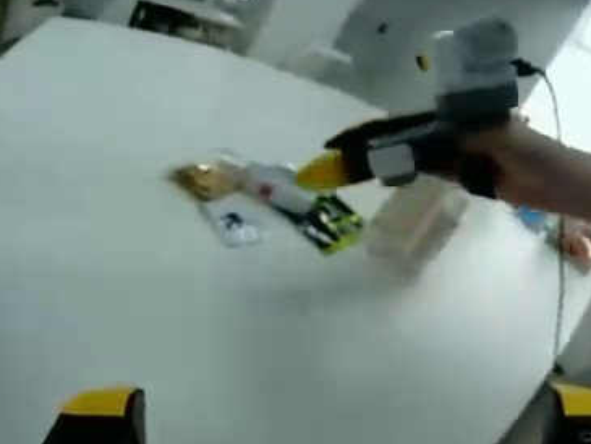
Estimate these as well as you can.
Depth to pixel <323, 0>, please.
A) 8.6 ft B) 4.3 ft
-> A
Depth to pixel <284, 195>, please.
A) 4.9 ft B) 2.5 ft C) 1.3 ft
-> C
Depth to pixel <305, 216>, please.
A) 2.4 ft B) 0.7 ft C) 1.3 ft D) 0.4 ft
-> C
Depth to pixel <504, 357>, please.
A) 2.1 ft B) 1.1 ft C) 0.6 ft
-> B
